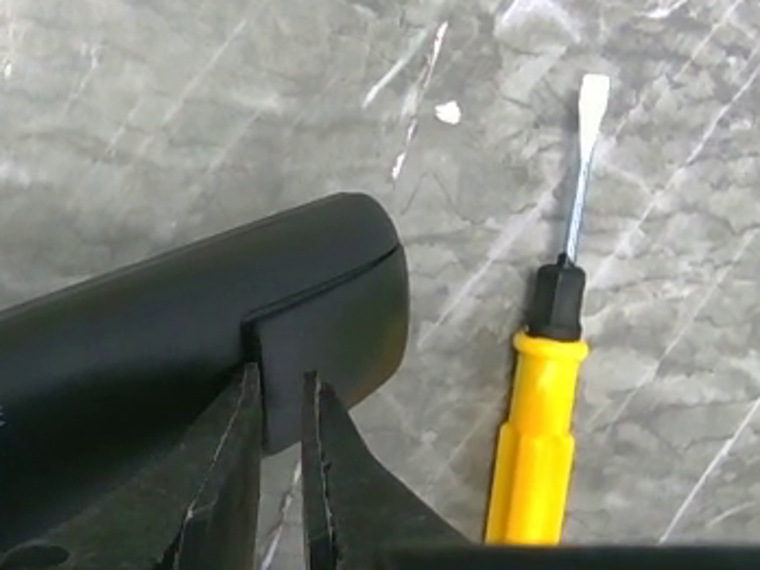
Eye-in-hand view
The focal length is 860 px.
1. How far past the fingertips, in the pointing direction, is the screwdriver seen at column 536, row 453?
0.031 m ahead.
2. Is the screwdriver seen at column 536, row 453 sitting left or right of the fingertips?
Right!
